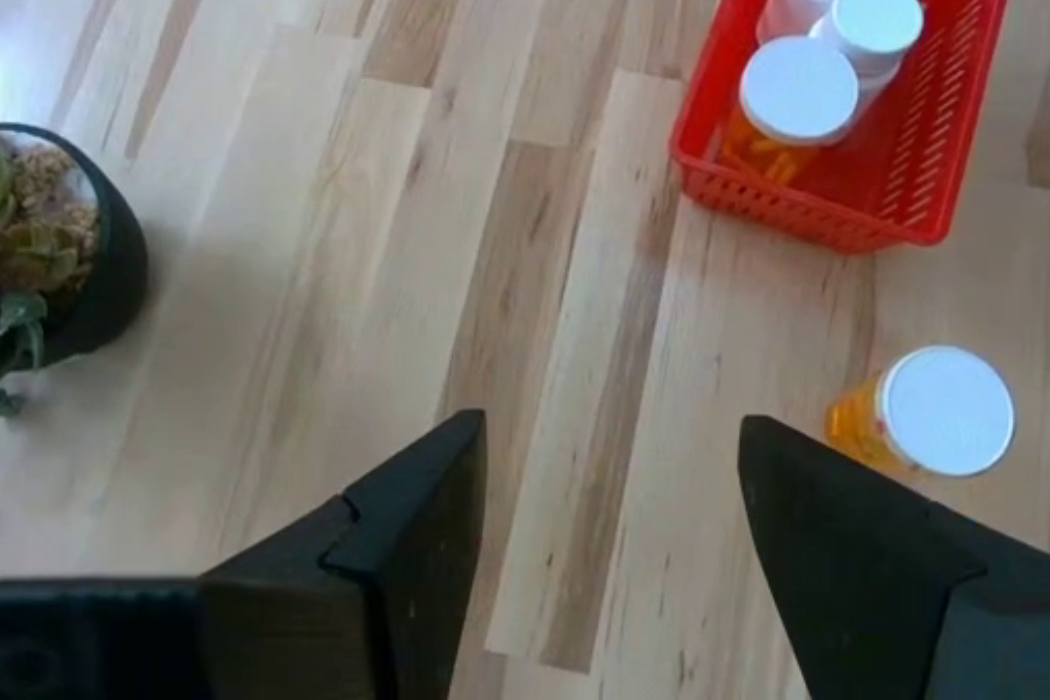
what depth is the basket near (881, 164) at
12.6 in
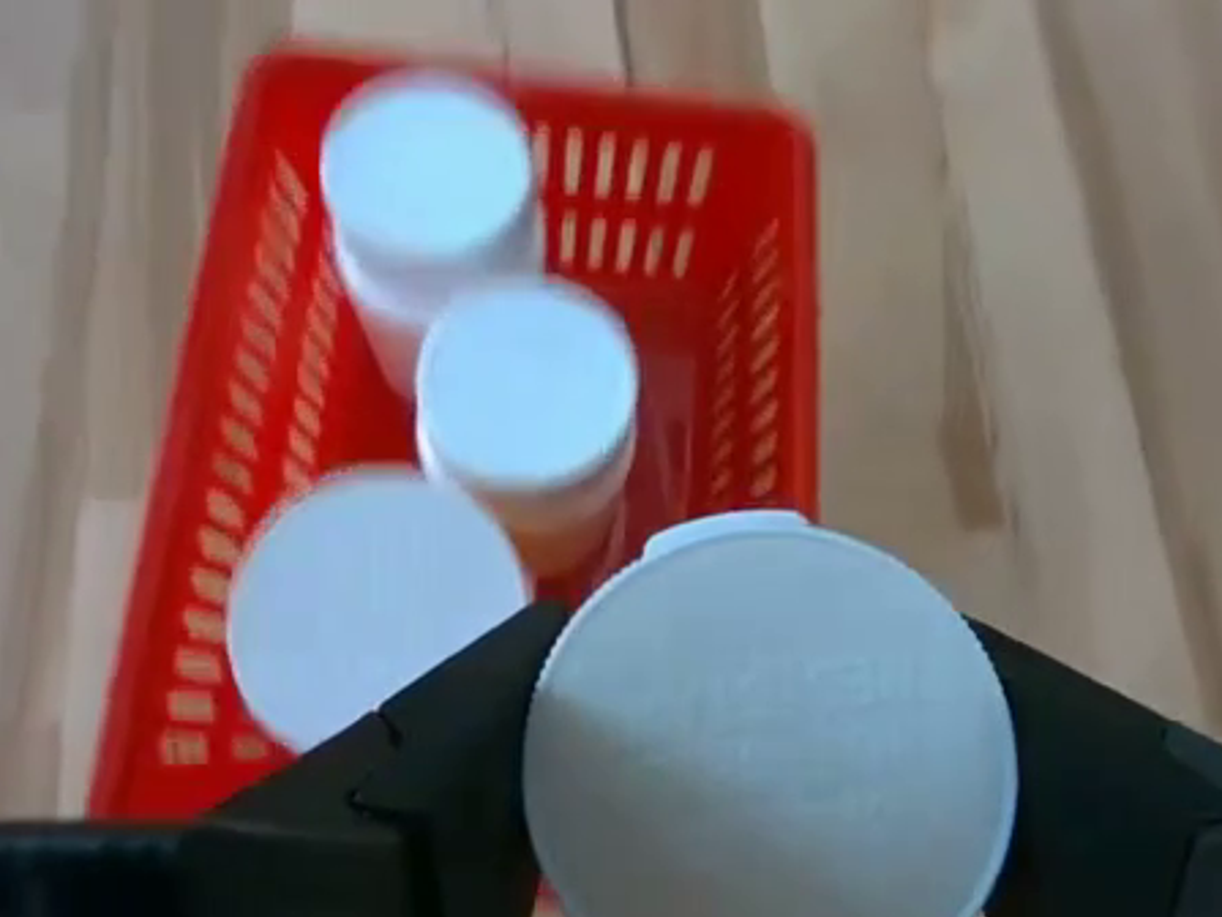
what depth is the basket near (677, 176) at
7.6 in
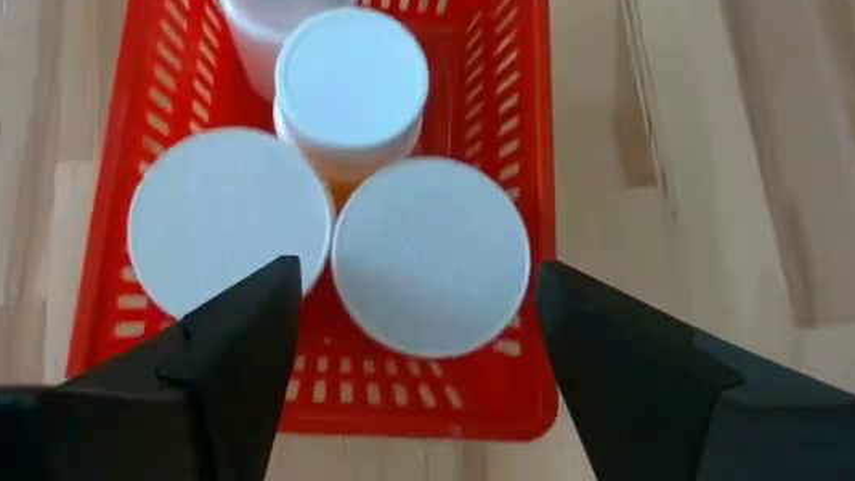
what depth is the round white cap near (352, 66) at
4.7 in
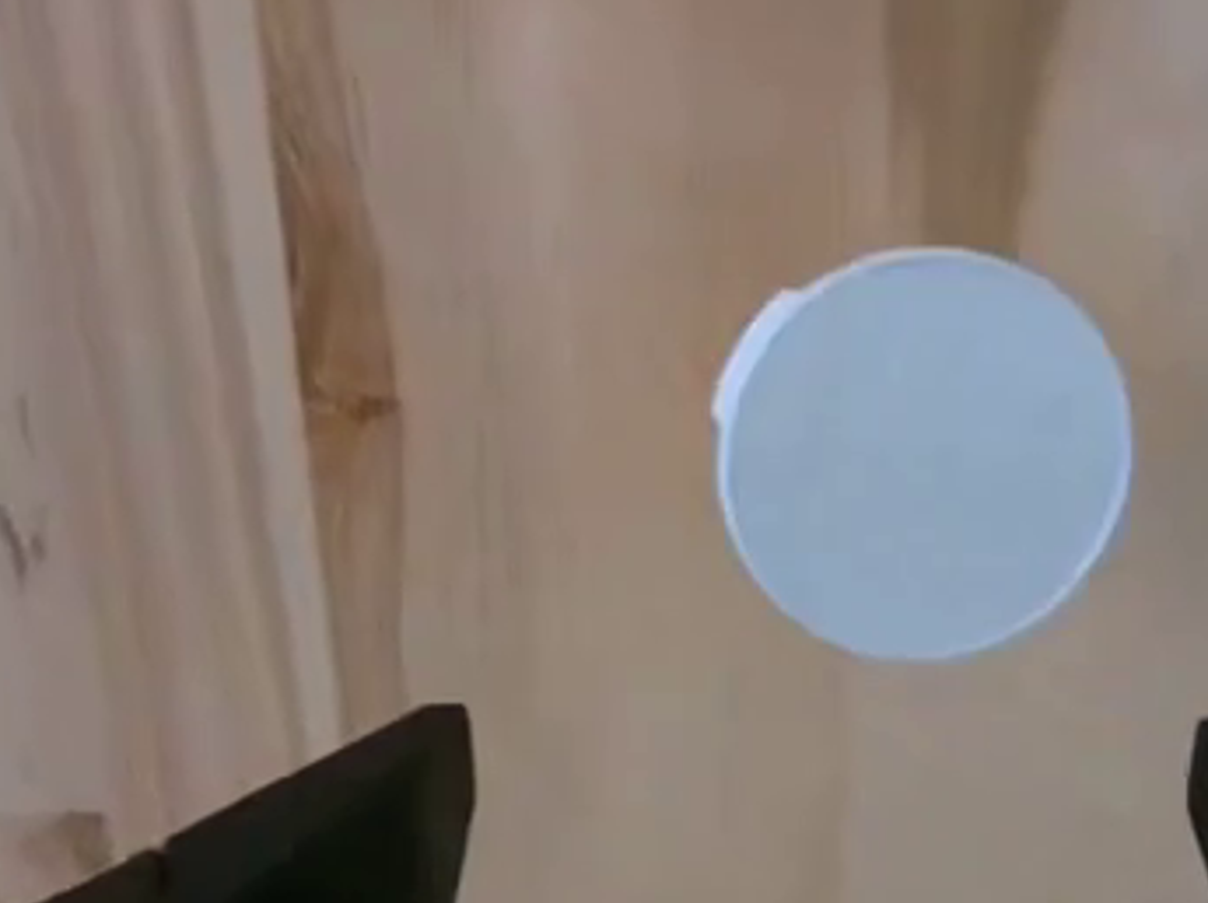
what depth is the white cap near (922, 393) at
4.7 in
